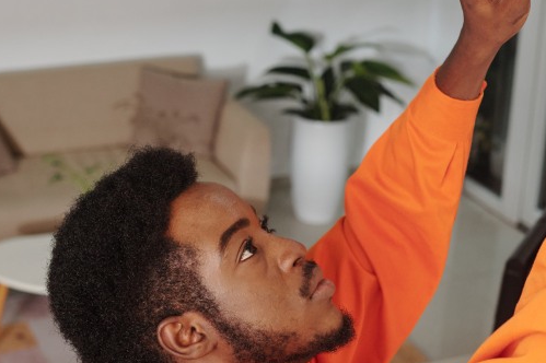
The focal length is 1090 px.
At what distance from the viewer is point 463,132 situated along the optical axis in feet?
4.15

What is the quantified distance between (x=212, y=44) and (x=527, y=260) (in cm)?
302

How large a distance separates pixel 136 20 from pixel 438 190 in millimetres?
4136

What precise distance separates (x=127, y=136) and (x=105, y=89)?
246mm

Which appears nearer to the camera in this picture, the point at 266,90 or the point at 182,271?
the point at 182,271

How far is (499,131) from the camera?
17.8 feet

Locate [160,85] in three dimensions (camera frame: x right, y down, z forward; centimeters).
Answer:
(-52, -44, 507)

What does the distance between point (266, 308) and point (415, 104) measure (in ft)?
0.97

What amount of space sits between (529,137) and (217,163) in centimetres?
148

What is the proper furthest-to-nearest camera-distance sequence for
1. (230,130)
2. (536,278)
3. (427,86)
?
(230,130) → (427,86) → (536,278)

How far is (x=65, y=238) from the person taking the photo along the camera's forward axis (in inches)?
54.1

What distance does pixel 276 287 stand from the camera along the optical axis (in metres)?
1.28

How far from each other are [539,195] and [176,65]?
1.85m

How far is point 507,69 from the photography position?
5271mm

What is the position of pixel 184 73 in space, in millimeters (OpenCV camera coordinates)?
(-427, -519, 5269)

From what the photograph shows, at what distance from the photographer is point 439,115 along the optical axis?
1248 mm

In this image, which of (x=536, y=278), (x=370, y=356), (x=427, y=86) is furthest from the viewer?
(x=370, y=356)

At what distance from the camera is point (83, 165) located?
16.2 feet

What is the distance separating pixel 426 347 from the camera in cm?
421

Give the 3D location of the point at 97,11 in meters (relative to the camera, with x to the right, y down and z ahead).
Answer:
(-0.83, -0.81, 5.19)

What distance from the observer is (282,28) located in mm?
5507

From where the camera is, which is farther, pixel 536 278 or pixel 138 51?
pixel 138 51

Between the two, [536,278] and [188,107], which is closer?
[536,278]
